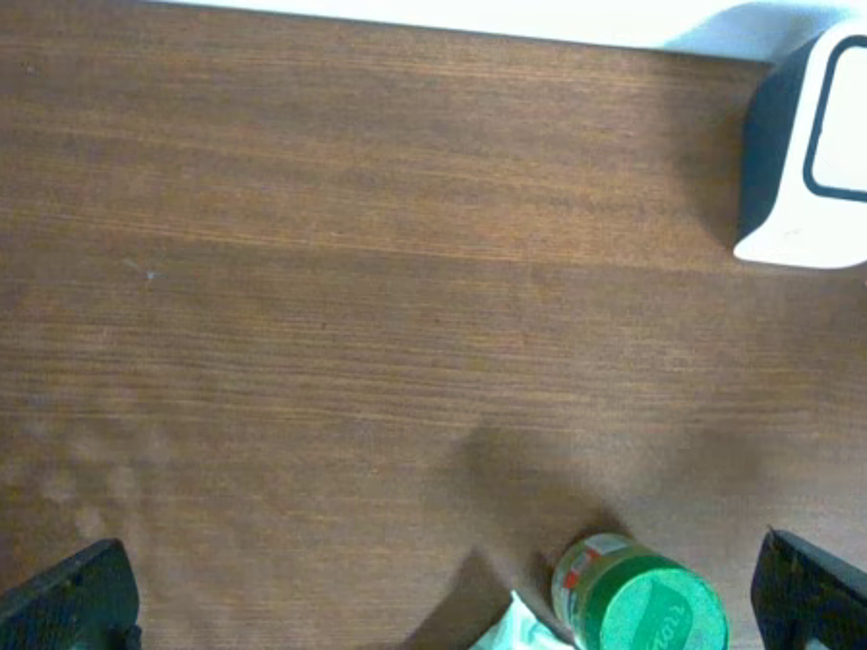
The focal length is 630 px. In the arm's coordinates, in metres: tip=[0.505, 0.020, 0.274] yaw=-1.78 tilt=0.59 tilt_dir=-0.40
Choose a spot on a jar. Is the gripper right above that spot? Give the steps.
Jar: pixel (637, 608)
Going straight down, the gripper lands at: (386, 463)
Offset right in the picture ≈ 0.120 m
Offset up in the picture ≈ -0.066 m
Picture right, in the arm's axes = (cos(yaw), sin(yaw)) = (cos(-1.78), sin(-1.78)) = (-0.208, -0.978)
Picture up, in the arm's axes = (-sin(yaw), cos(yaw)) = (0.978, -0.208)
Move = offset right × picture right + offset up × picture up = 0.120 × (-0.208, -0.978) + (-0.066) × (0.978, -0.208) = (-0.090, -0.104) m
Target = tip + move = (0.505, 0.020) + (-0.090, -0.104) = (0.415, -0.084) m
Length of the move = √((-0.090)² + (-0.104)²) = 0.138 m
Lined up (within 0.02 m)? 0.138 ≥ 0.02, so no
